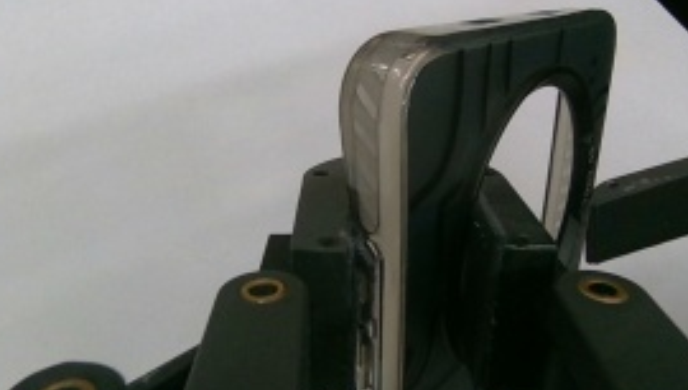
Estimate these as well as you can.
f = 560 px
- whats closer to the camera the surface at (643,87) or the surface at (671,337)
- Looks like the surface at (671,337).
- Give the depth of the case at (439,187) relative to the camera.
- 8.2 centimeters.
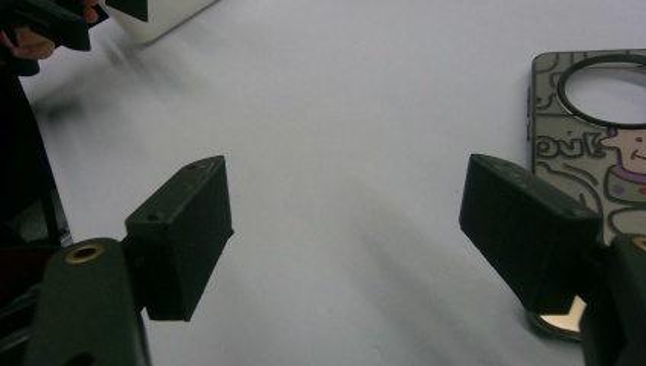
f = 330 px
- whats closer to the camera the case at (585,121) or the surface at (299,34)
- Looks like the case at (585,121).
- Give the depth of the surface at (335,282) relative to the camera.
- 16.2 centimeters.
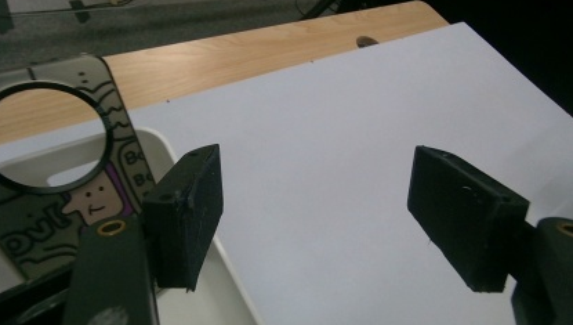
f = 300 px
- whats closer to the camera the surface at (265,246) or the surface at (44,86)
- Looks like the surface at (44,86).
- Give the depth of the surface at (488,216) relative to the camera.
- 7.0 centimeters.
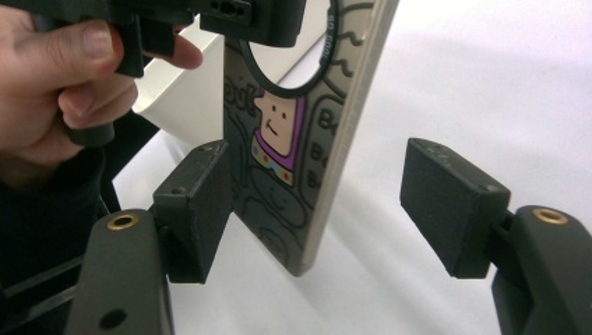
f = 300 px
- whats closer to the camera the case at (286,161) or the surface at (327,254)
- Looks like the case at (286,161).
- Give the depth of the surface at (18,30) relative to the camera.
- 14.5 centimeters.
